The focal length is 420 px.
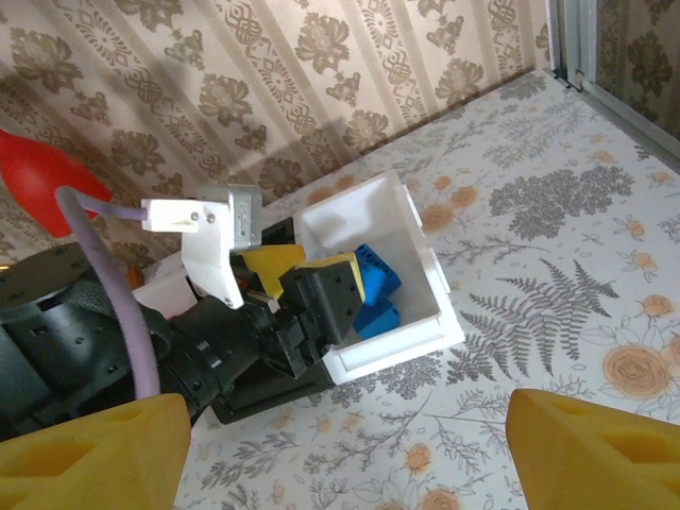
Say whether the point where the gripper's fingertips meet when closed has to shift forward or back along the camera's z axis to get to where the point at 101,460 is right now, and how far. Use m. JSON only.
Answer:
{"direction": "back", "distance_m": 0.030}

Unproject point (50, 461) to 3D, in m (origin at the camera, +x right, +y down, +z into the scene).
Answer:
(-0.050, 0.036, 0.070)

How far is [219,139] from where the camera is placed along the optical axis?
0.558 m

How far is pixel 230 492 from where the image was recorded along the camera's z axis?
38.1 centimetres

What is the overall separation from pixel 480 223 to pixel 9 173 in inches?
19.72

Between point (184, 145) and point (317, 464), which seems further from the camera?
point (184, 145)

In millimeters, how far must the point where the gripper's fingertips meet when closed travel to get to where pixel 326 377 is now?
284

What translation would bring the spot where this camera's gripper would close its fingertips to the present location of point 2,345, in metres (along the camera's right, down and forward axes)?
(-0.144, 0.003, 0.079)

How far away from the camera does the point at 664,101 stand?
44.3cm

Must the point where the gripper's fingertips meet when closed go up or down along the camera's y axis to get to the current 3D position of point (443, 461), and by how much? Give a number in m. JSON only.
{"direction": "down", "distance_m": 0.125}

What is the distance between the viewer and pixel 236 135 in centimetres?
55.9

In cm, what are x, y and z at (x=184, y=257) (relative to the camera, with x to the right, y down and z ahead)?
(-10.3, 0.2, 26.8)

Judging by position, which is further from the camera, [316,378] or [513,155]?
[513,155]

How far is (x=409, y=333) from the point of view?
1.148ft

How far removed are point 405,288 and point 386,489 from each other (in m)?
0.185

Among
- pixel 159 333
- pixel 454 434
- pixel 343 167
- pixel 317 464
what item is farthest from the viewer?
pixel 343 167

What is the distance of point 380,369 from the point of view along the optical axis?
0.360 metres

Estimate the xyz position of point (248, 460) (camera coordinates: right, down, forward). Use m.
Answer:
(-0.090, 0.196, 0.392)

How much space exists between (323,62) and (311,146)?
0.117m

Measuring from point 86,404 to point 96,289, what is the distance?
6.0 cm

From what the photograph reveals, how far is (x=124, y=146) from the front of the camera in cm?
54.0

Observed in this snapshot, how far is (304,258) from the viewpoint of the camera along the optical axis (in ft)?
1.212

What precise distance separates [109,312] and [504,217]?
1.220 ft

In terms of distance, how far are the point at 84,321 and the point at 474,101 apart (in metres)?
0.535

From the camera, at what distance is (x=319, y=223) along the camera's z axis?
1.496 feet

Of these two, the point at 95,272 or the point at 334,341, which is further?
the point at 334,341

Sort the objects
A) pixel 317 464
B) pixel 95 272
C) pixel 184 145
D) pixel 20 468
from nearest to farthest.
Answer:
pixel 20 468, pixel 95 272, pixel 317 464, pixel 184 145
